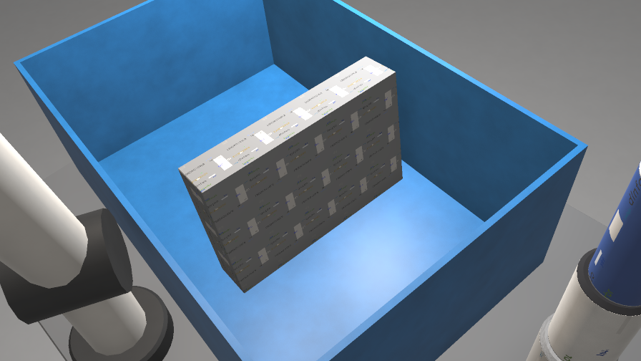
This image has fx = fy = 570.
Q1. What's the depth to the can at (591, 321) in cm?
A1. That's 48.2 cm.

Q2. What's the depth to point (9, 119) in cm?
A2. That's 232.6 cm.

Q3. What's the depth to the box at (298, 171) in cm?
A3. That's 69.8 cm.

